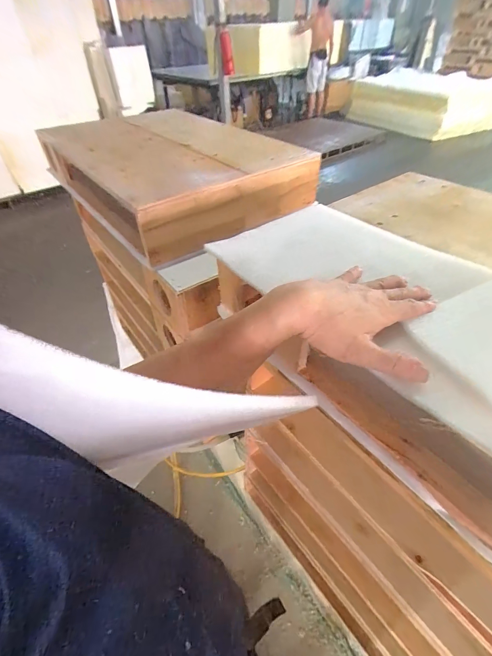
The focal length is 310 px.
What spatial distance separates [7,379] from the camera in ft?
0.608

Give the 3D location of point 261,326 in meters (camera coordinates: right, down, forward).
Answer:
(0.013, -0.001, 0.264)

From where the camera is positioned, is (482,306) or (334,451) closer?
(482,306)

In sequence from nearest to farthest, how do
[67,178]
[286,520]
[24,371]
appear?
[24,371] → [286,520] → [67,178]

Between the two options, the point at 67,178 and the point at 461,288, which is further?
the point at 67,178

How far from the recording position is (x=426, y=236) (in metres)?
0.428

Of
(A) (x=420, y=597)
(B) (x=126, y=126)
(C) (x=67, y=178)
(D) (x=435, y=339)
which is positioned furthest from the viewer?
(B) (x=126, y=126)

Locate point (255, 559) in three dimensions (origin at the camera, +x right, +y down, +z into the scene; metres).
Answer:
(0.036, 0.844, 1.142)

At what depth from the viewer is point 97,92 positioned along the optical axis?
2155 mm

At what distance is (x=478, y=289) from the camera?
1.040ft

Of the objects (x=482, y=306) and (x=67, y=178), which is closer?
(x=482, y=306)

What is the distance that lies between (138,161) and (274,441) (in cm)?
83.0

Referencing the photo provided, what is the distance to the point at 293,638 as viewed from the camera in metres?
0.971

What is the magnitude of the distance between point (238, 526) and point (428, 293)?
1.227 metres

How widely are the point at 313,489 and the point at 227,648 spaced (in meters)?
0.306

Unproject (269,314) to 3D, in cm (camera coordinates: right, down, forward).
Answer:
(1.9, -1.1, 25.7)

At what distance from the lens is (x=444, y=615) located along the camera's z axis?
1.390 ft

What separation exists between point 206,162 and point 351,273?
1.894 feet

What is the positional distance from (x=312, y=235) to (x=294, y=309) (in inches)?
8.70

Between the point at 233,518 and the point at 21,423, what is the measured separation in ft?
4.054

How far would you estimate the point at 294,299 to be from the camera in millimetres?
254

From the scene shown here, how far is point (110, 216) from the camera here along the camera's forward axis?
0.780 meters

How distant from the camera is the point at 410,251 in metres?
0.391
